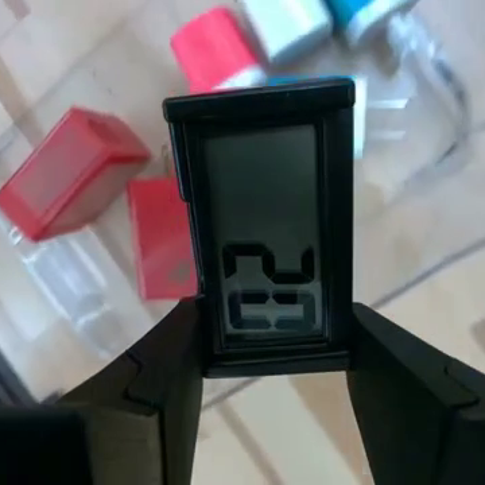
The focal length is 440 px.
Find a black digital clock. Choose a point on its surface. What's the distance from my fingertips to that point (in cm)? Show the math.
Where the fingertips would meet: pixel (274, 319), depth ≈ 10.9 cm
Black digital clock: pixel (262, 139), depth ≈ 8.9 cm
Ahead = object depth - fingertip depth = 8.9 - 10.9 = -2.0 cm
Right of the fingertips ≈ -0.5 cm
Down from the fingertips ≈ -4.0 cm
Straight-line distance = √(ahead² + right² + down²) = √((-2.0)² + (-0.5)² + (-4.0)²) = 4.5 cm
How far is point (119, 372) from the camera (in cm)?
6.8
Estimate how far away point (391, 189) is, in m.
0.20
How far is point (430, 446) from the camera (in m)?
0.06
